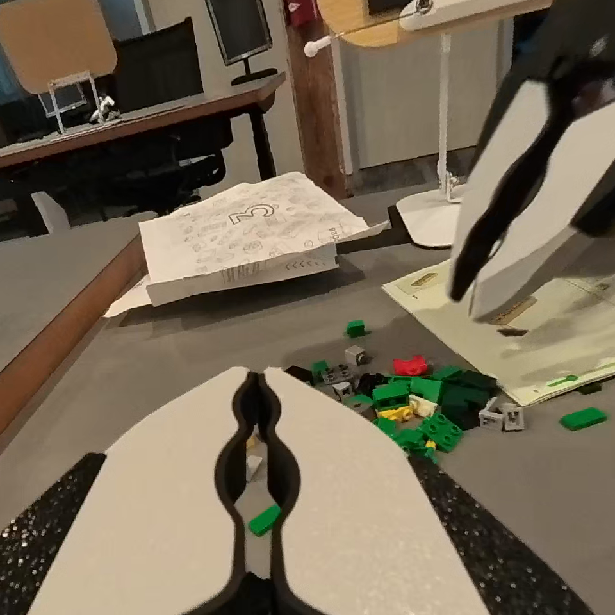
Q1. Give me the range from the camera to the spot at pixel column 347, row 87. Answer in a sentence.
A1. It's 149.4 inches away.

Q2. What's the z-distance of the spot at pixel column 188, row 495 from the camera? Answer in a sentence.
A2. The camera is 3.2 inches from the spot at pixel column 188, row 495.

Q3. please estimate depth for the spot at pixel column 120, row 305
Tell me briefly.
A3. 17.2 inches, roughly.

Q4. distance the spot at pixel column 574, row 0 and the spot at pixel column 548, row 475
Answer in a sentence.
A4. It's about 7.3 inches.

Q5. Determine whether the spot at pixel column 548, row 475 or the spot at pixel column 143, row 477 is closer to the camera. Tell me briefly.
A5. Going with the spot at pixel column 143, row 477.

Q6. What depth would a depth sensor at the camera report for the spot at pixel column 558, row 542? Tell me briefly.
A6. 7.2 inches or so.

